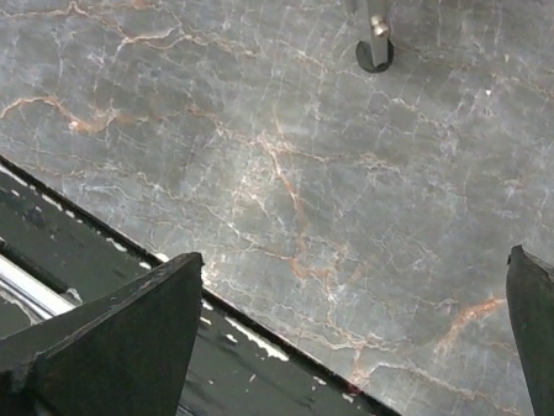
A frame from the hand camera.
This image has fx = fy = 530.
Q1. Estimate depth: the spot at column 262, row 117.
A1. About 34.2 cm.

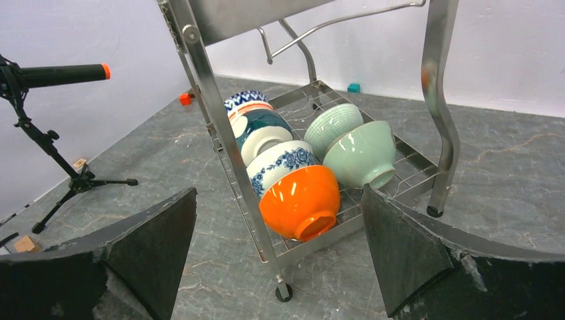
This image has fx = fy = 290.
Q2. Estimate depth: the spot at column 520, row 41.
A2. About 52.0 cm.

